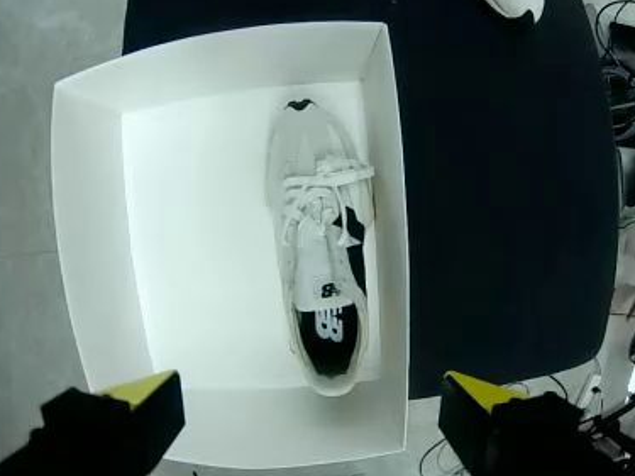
Quick one: pixel [21, 102] nearer the lens than the boxed sneaker at [325, 253]? Yes or no?
=> No
Of pixel [224, 66] and pixel [507, 217], which has the smaller depth?
=> pixel [224, 66]
Compare pixel [302, 68] with pixel [591, 175]: which one is closer to the camera?
=> pixel [302, 68]
How far is pixel [224, 66] from the boxed sneaker at [325, 253] in inches? Digits only.
=> 8.1
What's the depth of pixel [66, 215] in this frame in inches? Digits only.
=> 10.9
